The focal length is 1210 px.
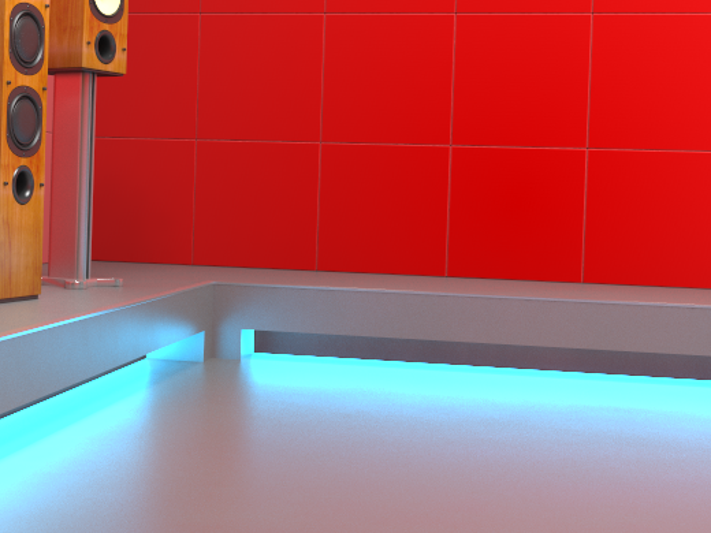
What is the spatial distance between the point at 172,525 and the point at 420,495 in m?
0.51

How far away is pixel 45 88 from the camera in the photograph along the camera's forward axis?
307 cm

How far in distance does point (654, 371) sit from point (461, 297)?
2.22 ft

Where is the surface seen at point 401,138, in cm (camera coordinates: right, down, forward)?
(17, -49, 465)

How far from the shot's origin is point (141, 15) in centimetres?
476

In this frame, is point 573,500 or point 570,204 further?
point 570,204

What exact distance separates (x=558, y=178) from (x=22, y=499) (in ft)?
9.58

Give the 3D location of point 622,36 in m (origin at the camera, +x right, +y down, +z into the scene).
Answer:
(0.98, -0.85, 4.52)

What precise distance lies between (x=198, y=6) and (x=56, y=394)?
2.09m

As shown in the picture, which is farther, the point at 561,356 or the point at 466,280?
the point at 466,280

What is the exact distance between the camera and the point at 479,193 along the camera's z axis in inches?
182

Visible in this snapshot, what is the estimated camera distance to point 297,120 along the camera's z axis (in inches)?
185

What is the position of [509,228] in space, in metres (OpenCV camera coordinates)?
(0.57, -0.14, 4.61)

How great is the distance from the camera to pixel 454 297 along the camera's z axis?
12.6ft

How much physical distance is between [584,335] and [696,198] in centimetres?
100

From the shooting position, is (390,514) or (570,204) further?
(570,204)

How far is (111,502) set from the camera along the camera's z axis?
210cm

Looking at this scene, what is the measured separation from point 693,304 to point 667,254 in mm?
797

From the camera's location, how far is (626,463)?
2.63m

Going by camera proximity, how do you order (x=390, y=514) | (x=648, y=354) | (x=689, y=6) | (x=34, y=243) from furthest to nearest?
(x=689, y=6) → (x=648, y=354) → (x=34, y=243) → (x=390, y=514)

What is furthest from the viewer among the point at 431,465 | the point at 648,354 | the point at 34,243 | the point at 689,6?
the point at 689,6

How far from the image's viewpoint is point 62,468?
2.33 metres

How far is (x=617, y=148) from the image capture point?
455 cm
